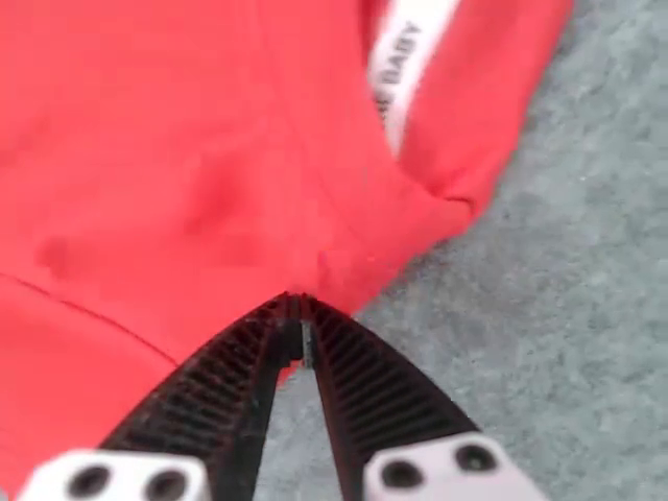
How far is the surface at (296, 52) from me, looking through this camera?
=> 10.5 cm.
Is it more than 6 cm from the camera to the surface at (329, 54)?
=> Yes.
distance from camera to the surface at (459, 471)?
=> 7.2 cm.
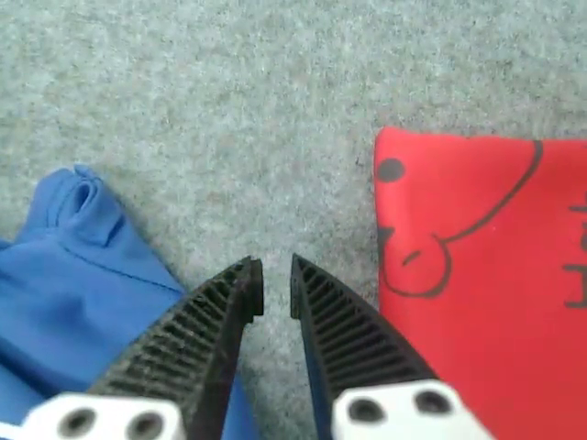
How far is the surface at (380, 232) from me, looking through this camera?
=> 15.4 cm.
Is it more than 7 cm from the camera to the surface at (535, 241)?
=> Yes.
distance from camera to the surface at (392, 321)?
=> 14.5 cm.
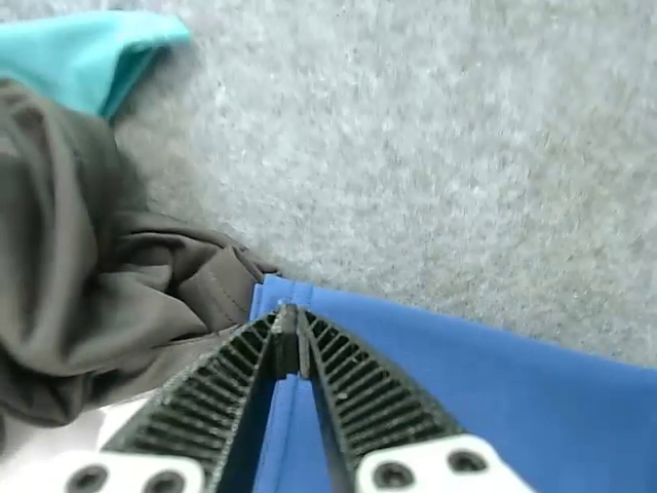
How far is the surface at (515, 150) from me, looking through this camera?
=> 20.0 cm.
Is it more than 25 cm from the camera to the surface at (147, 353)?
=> No.
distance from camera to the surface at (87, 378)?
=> 15.8 cm.
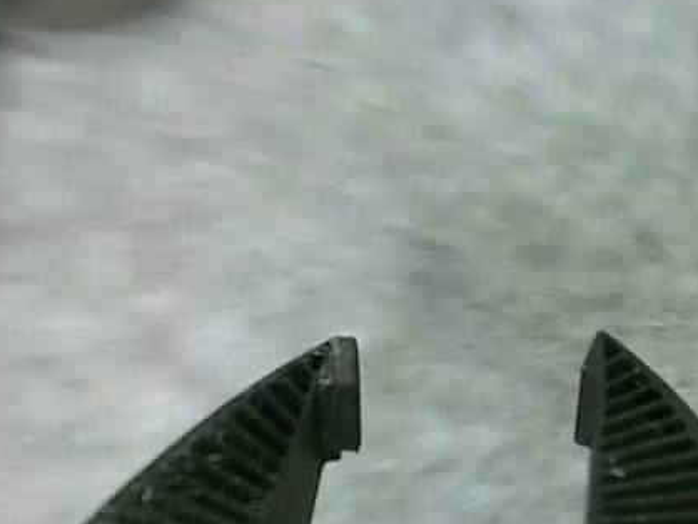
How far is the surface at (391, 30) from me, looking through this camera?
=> 12.1 cm.
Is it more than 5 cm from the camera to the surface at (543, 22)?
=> Yes.
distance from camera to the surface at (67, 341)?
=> 14.7 cm.
